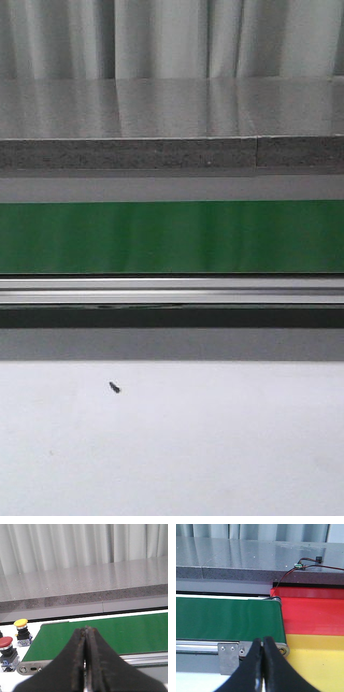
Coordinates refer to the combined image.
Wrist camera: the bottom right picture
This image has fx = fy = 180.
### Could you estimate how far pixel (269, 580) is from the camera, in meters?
Roughly 0.567 meters from the viewpoint.

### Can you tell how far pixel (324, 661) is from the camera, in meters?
Roughly 0.348 meters.

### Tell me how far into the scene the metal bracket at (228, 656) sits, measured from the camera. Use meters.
The camera is 0.301 meters from the metal bracket at (228, 656).

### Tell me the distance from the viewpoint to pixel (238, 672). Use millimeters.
76 millimeters from the camera.

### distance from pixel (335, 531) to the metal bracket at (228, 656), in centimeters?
Roughly 105.6 centimeters in a straight line.

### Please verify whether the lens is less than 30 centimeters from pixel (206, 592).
no

